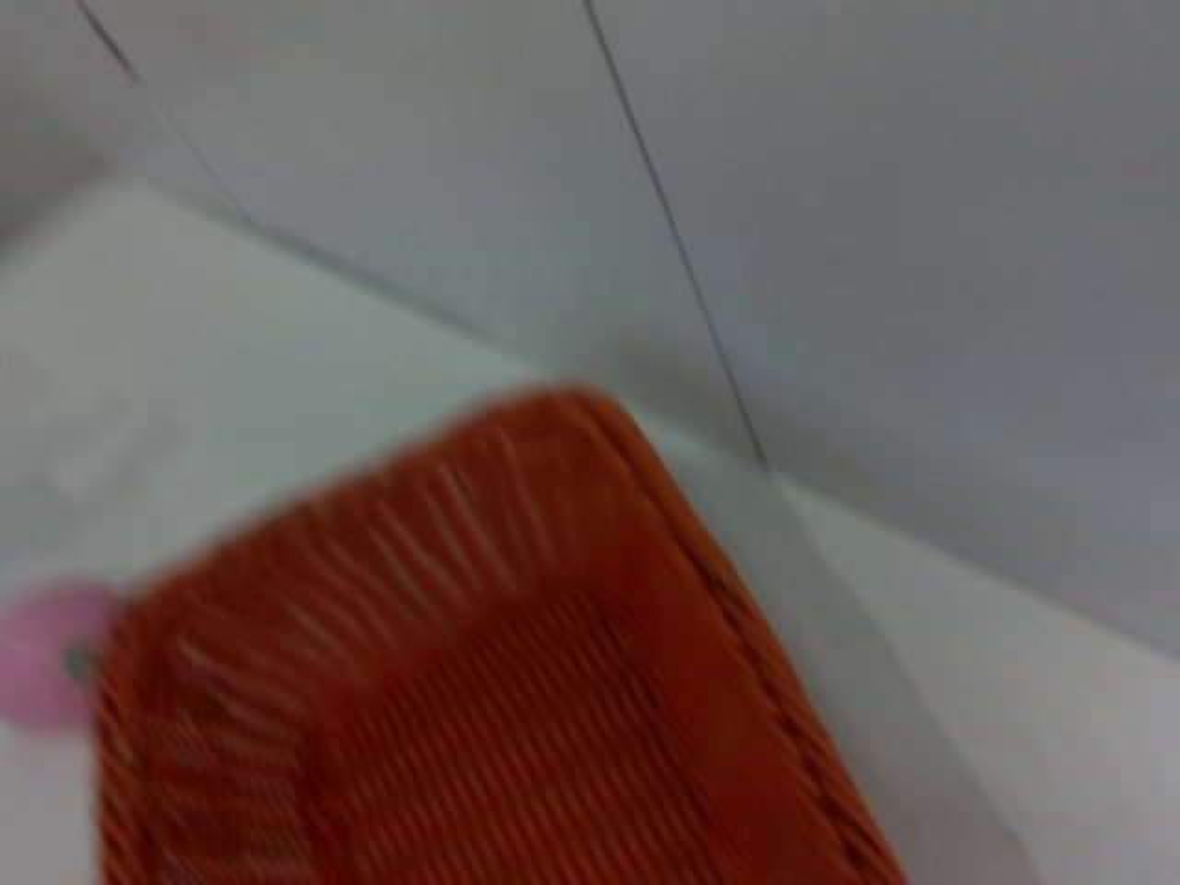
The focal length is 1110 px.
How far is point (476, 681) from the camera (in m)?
0.430
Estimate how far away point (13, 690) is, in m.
0.465
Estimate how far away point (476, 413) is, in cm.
39.2
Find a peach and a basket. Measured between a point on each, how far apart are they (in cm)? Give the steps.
Peach: pixel (48, 657), depth ~ 46.5 cm
Basket: pixel (480, 684), depth ~ 42.9 cm
Offset in the image plane ~ 18.1 cm
Depth offset = 46.5 - 42.9 = 3.6 cm
Total distance = sqrt(offset in the image plane**2 + depth offset**2) = sqrt(18.1**2 + 3.6**2) = 18.5 cm
